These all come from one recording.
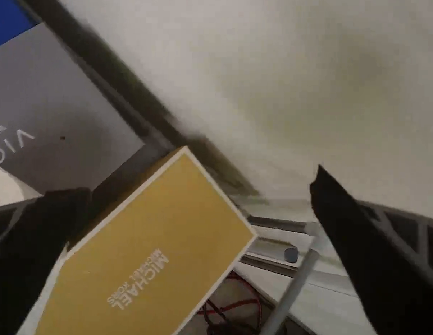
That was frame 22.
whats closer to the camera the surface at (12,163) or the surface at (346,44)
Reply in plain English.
Comparing the surface at (12,163) and the surface at (346,44), the smaller distance from the camera belongs to the surface at (346,44).
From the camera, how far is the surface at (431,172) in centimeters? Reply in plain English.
The camera depth at the surface at (431,172) is 27.4 cm.
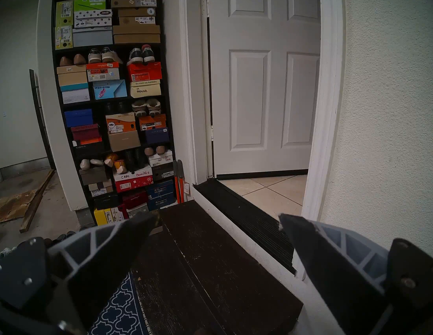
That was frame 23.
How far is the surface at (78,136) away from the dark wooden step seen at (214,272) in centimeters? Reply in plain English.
distance from the surface at (78,136) to the dark wooden step seen at (214,272) is roughly 116.1 cm
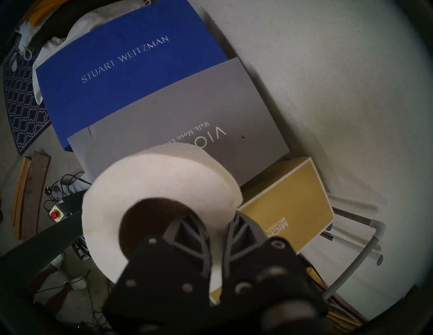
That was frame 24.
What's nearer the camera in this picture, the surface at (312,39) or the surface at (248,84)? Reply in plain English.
Of the surface at (248,84) and the surface at (312,39), the one nearer the lens is the surface at (312,39).
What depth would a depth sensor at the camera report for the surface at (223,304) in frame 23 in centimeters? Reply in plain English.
The camera's distance to the surface at (223,304) in frame 23 comes out to 67.7 cm.
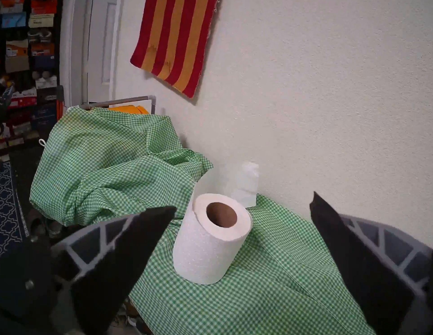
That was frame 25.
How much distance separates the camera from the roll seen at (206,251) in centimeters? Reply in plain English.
Along the camera's viewing axis, the roll seen at (206,251) is 27.9 cm out.
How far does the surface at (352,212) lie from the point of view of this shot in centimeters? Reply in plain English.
The camera sees the surface at (352,212) at a depth of 42.7 cm.
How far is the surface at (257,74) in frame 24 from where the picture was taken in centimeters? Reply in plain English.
Looking through the camera, the surface at (257,74) in frame 24 is about 34.1 cm away.
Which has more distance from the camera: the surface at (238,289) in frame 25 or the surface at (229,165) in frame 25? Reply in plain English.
From the camera's viewpoint, the farther of the surface at (229,165) in frame 25 and the surface at (238,289) in frame 25 is the surface at (229,165) in frame 25.
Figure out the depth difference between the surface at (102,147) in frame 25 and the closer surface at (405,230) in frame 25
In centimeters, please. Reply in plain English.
Measured from the camera, the surface at (102,147) in frame 25 sits behind the surface at (405,230) in frame 25 by 14.2 cm.
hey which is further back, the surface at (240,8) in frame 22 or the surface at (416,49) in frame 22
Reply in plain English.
Given the surface at (240,8) in frame 22 and the surface at (416,49) in frame 22, the farther one from the lens is the surface at (240,8) in frame 22.
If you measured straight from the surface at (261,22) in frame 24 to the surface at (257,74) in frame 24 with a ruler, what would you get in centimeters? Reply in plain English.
The actual distance between the surface at (261,22) in frame 24 and the surface at (257,74) in frame 24 is close to 11.5 cm.
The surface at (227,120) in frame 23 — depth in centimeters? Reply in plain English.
The surface at (227,120) in frame 23 lies at roughly 118.5 cm from the camera.
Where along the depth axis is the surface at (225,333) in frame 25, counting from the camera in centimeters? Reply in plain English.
The surface at (225,333) in frame 25 is at a depth of 26.7 cm.
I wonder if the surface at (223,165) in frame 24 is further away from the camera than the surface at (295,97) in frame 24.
Nope.
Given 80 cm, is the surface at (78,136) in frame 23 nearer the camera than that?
Nope.
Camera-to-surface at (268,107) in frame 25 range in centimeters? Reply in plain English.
Measured from the camera, the surface at (268,107) in frame 25 is 50.0 cm away.
